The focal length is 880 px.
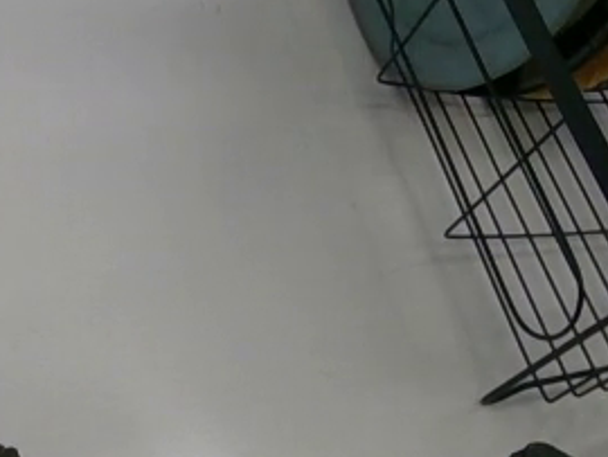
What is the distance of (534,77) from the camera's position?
571 mm

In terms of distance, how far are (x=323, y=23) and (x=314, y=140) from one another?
0.103 meters

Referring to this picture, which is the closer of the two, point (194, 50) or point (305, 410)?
point (305, 410)

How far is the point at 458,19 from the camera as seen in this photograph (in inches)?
20.57

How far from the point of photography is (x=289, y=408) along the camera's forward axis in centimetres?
43.1

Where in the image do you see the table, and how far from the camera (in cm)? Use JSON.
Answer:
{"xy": [23, 140], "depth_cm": 43.7}

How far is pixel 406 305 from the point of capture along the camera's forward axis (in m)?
0.510

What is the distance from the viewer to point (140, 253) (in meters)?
0.437

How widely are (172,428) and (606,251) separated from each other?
375 mm

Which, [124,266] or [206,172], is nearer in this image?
[124,266]

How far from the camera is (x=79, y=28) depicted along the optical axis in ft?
1.618

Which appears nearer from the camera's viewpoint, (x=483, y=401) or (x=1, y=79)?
(x=1, y=79)

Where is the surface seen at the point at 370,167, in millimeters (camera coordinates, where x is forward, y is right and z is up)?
(555, 41, 36)

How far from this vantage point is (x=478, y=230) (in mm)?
523

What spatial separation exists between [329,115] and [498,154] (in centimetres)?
14.0

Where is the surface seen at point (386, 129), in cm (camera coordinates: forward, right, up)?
(58.2, 5.3, 6.2)

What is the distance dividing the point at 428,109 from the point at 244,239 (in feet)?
0.536

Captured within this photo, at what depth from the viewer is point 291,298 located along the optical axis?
1.536ft

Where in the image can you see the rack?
(586, 185)
